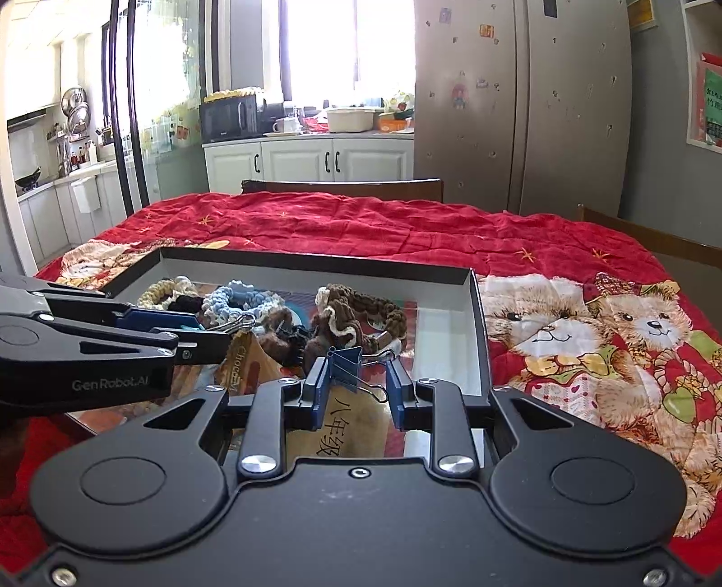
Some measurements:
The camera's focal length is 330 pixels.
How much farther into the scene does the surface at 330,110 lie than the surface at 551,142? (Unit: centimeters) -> Around 57 centimeters
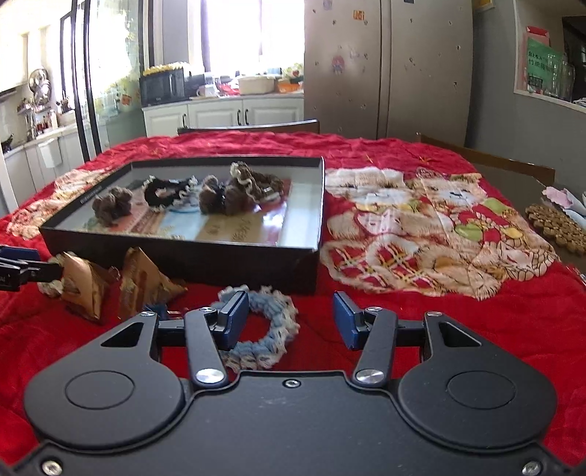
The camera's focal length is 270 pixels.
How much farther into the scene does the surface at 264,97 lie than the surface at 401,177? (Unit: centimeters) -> Around 128 centimeters
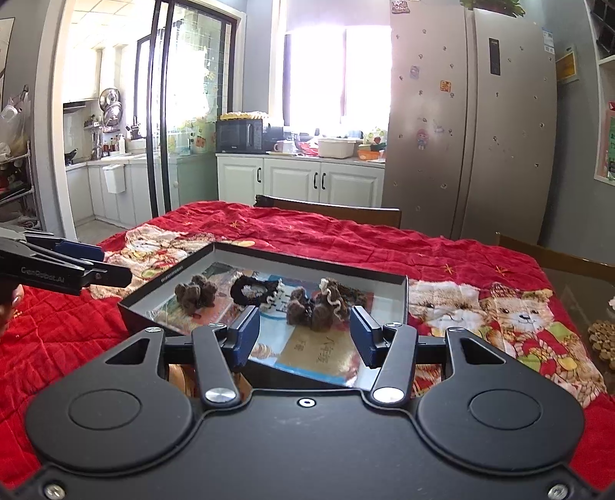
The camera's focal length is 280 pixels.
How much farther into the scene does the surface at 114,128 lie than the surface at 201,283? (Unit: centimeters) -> Around 271 centimeters
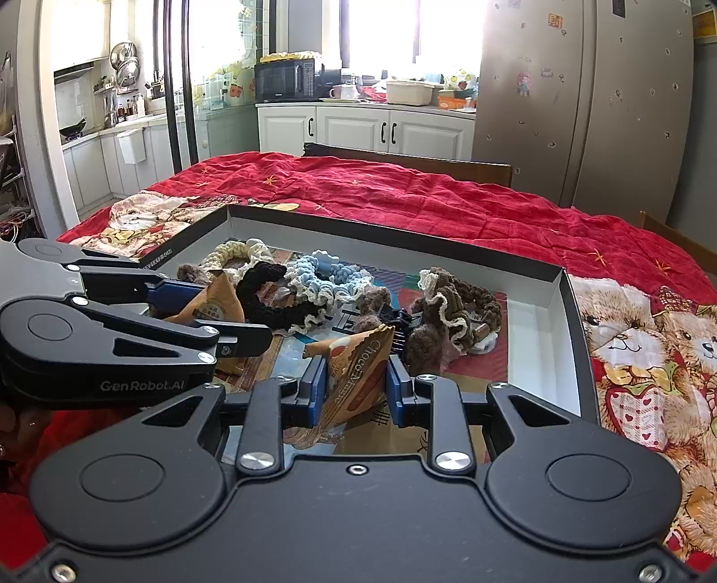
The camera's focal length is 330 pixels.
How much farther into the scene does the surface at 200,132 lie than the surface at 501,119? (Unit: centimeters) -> Around 68 centimeters
